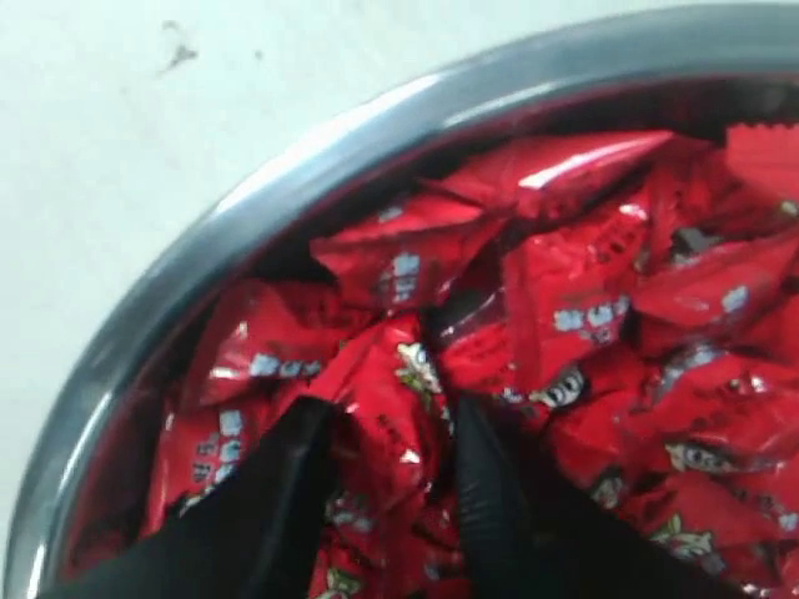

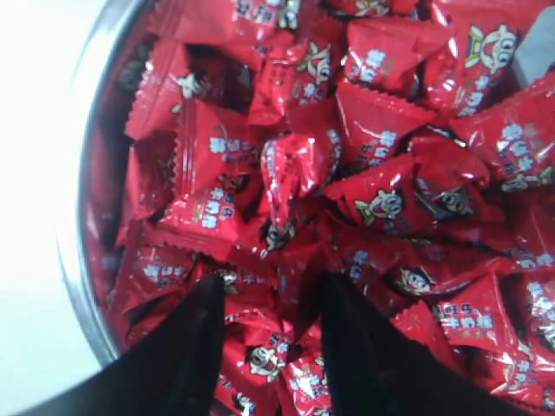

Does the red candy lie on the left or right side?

right

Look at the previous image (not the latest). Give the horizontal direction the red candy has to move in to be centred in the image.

right

